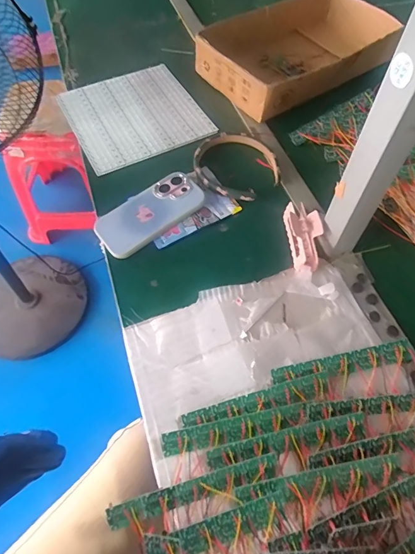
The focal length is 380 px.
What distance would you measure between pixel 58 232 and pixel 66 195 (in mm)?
205

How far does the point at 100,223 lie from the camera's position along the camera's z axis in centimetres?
57.5

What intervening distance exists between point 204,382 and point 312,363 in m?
0.131

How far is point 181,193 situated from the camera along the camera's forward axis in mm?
584

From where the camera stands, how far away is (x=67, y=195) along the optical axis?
1.493 metres

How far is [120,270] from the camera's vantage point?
1.814 ft

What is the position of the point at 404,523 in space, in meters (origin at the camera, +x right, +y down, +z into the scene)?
(0.196, 0.243, 0.394)

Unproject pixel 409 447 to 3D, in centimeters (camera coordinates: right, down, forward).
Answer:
(22.0, 18.4, 42.3)

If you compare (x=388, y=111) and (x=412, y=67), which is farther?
(x=388, y=111)

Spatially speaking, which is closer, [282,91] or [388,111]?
[388,111]

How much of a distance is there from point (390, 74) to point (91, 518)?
2.042ft

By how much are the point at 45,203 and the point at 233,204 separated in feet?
3.731

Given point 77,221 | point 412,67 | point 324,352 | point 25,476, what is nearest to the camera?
point 412,67

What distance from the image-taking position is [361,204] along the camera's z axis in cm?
44.4

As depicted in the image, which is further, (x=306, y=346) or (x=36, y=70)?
(x=36, y=70)

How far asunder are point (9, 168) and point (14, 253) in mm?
522

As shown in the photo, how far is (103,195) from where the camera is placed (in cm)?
68.3

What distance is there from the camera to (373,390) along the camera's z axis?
457 mm

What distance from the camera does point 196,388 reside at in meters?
0.464

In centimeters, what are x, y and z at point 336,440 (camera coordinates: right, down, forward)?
(14.1, 17.6, 42.7)

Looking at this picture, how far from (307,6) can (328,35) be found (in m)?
0.092

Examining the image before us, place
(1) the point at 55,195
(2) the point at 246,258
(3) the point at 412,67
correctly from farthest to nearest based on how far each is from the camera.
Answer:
(1) the point at 55,195
(2) the point at 246,258
(3) the point at 412,67

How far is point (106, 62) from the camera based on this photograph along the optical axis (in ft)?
2.680
